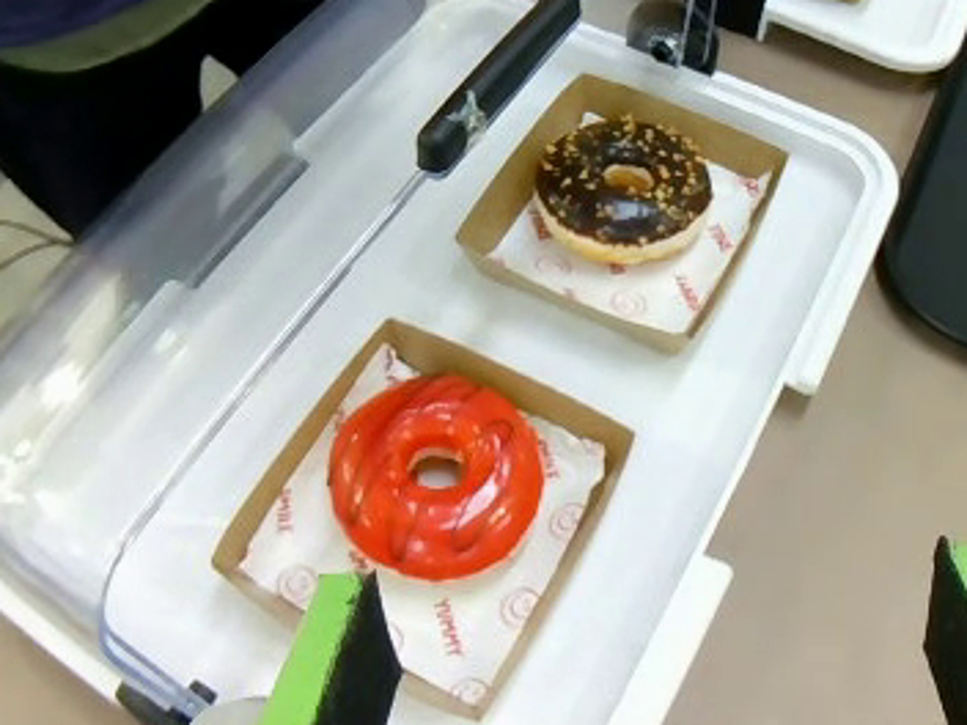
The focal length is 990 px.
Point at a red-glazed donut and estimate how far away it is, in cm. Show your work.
Location: (438, 534)
Edges: (331, 479), (542, 479)
Span in pixels = 542 - 331 = 211 px
Actual span ≈ 9.1 cm
Depth = focal length · actual span / span in pixels = 990 · 9.1 / 211 = 42.7 cm
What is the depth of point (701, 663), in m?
0.410
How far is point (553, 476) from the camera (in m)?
0.448
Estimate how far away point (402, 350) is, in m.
0.466
